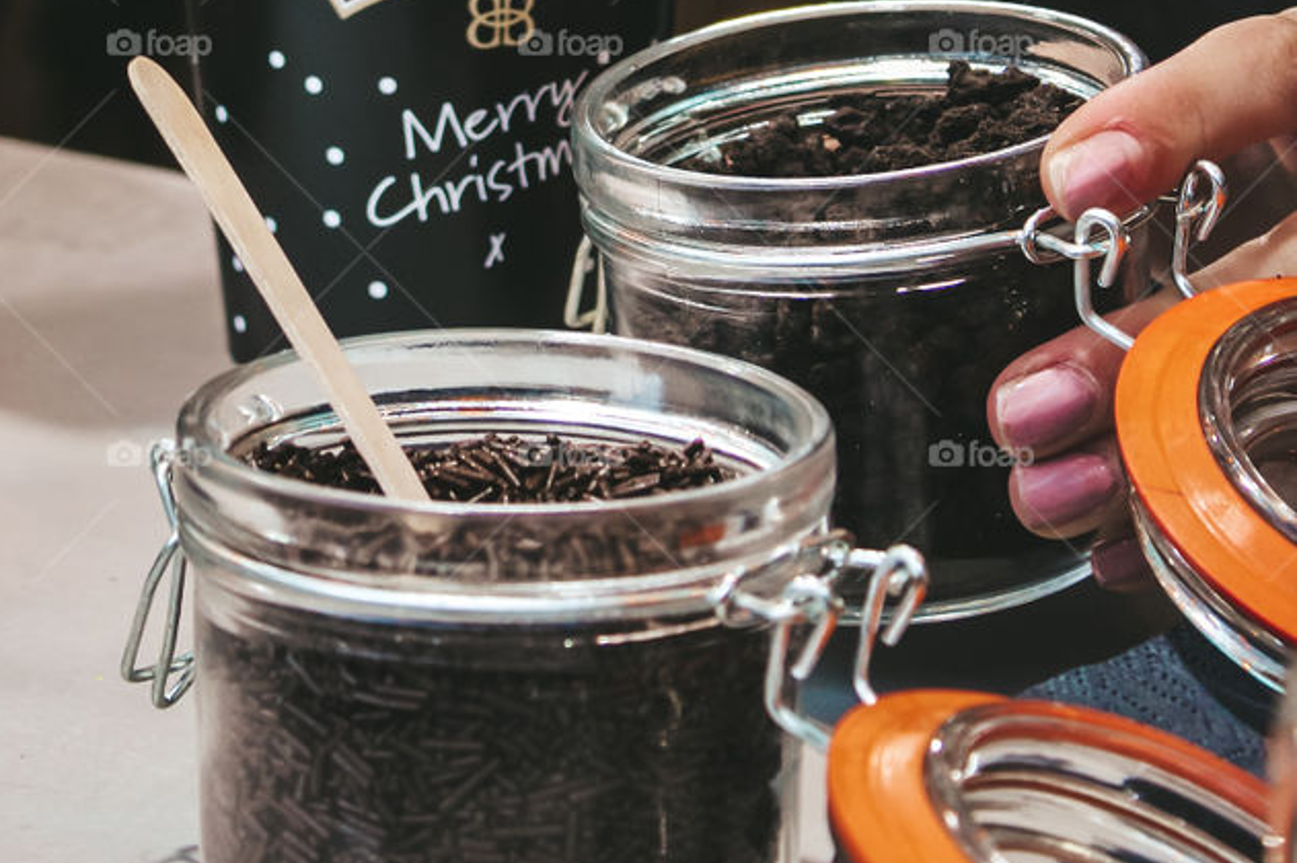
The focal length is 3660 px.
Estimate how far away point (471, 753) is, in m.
0.481
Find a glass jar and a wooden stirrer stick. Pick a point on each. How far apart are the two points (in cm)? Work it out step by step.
Glass jar: pixel (502, 687), depth ≈ 48.0 cm
Wooden stirrer stick: pixel (276, 280), depth ≈ 52.8 cm
Offset in the image plane ≈ 5.8 cm
Depth offset = 52.8 − 48.0 = 4.8 cm
Distance = √(offset in the image plane² + depth offset²) = √(5.8² + 4.8²) = 7.5 cm
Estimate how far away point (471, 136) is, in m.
0.649
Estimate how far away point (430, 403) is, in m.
0.556
